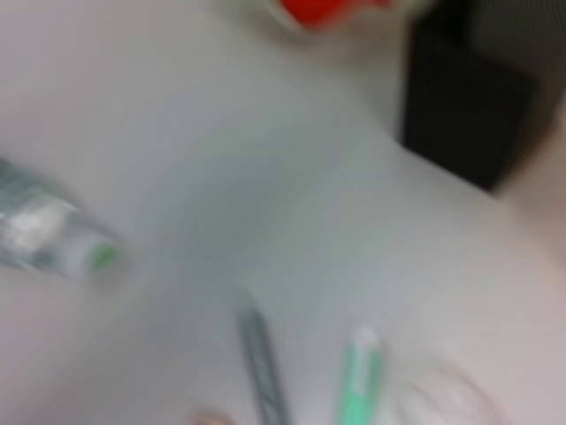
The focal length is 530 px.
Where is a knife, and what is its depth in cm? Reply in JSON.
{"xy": [359, 375], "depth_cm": 29.2}
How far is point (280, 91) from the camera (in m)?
0.41
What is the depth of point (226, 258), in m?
0.34
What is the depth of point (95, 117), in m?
0.44
